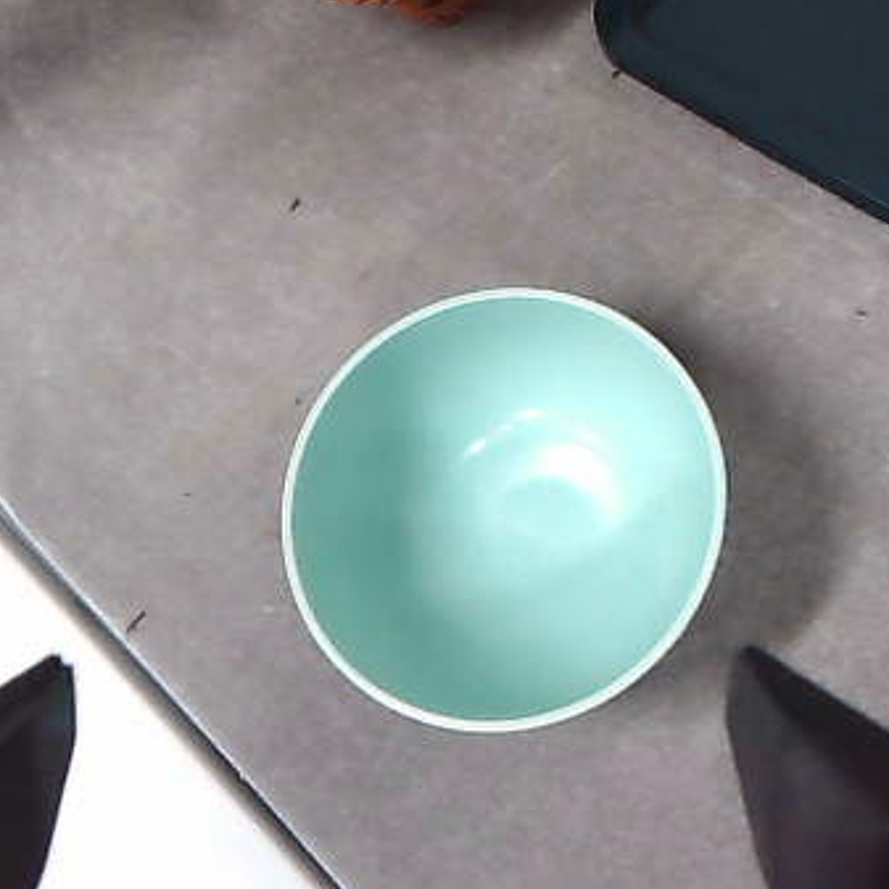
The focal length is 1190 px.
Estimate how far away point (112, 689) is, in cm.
39.5
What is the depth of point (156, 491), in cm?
41.6
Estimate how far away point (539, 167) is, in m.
0.41
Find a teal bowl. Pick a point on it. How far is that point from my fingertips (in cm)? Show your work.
Where the fingertips would meet: pixel (410, 690), depth ≈ 12.3 cm
Teal bowl: pixel (505, 513), depth ≈ 36.6 cm
Forward = object depth − fingertip depth = 36.6 − 12.3 = 24.3 cm
Right of the fingertips ≈ 3.1 cm
Down from the fingertips ≈ 0.4 cm
Distance = √(forward² + right² + down²) = √(24.3² + 3.1² + 0.4²) = 24.5 cm
